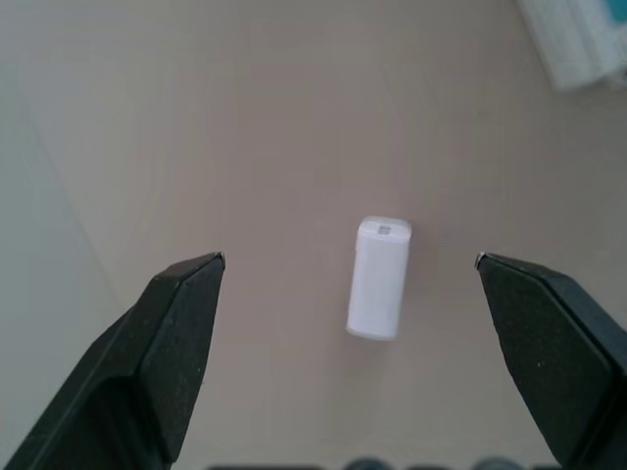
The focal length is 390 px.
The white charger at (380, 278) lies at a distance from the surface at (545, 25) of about 12.3 cm.
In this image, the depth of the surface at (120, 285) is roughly 23.3 cm.
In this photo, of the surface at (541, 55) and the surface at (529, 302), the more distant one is the surface at (541, 55).
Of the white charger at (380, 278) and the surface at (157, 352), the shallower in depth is the surface at (157, 352).
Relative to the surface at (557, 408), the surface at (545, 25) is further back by 8.5 cm.
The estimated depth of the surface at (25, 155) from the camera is 22.9 cm.
